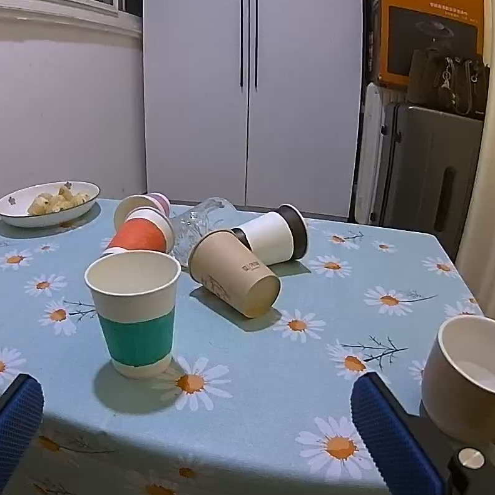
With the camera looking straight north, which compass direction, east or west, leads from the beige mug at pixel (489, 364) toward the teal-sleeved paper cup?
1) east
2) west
2
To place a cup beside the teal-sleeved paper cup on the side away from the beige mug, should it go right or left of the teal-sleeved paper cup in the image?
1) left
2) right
1
